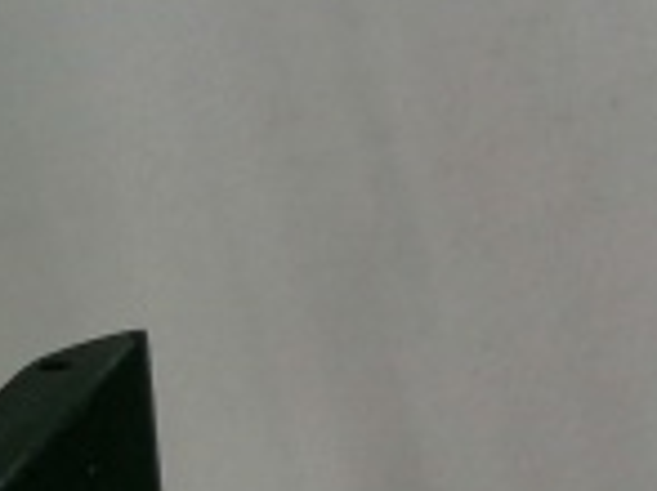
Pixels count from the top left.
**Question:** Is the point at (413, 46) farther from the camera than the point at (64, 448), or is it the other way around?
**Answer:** the point at (413, 46)

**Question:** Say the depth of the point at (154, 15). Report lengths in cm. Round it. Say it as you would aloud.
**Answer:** twenty centimetres

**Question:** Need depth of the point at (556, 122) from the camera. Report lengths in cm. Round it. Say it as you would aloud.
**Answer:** twenty-one centimetres

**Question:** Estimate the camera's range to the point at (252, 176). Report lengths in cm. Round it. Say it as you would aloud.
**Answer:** twenty centimetres

